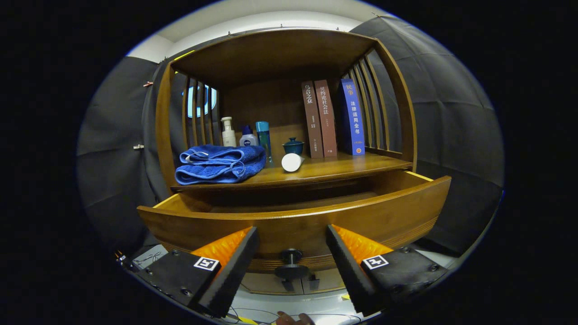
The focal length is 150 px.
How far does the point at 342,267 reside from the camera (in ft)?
0.26

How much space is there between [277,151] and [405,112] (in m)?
0.48

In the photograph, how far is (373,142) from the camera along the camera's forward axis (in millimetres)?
408

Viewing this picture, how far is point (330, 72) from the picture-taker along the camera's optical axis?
453 millimetres

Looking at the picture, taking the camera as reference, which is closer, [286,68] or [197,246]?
[197,246]

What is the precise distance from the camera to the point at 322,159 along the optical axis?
0.40 m

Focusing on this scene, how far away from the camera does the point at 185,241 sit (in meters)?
0.15

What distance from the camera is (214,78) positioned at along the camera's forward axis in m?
0.38

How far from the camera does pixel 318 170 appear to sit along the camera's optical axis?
0.934ft

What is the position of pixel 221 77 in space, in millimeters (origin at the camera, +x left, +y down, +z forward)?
(250, -375, 385)

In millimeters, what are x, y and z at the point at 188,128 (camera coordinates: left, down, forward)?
(293, -129, 327)

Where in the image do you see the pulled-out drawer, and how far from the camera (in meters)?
(298,221), 0.137 meters

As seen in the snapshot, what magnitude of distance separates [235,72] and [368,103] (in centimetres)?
45.7

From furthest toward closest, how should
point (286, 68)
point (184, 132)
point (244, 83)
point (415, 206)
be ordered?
1. point (244, 83)
2. point (286, 68)
3. point (184, 132)
4. point (415, 206)

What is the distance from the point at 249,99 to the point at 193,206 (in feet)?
1.65

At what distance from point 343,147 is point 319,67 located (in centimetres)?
35.2

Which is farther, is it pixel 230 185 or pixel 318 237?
pixel 230 185

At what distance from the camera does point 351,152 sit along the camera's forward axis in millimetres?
406
